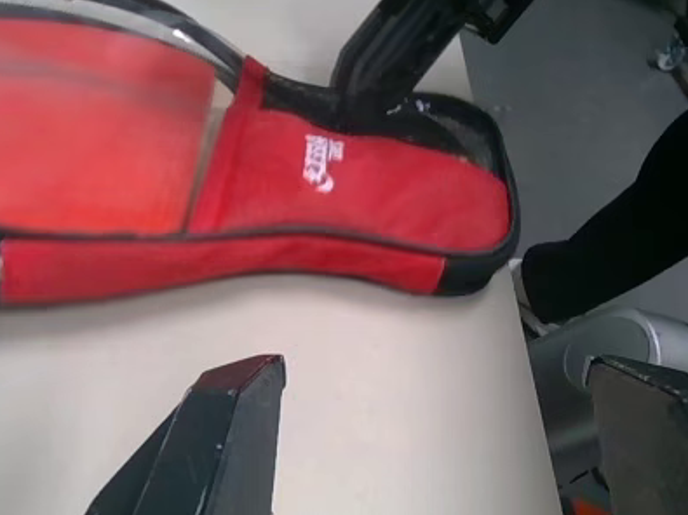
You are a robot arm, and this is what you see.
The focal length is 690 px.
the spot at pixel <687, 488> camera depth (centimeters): 7.0
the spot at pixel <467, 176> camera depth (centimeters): 29.2
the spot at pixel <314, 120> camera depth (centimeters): 30.5
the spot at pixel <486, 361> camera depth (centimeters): 25.6
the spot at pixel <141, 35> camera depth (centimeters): 31.5
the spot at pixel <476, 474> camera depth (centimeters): 22.3
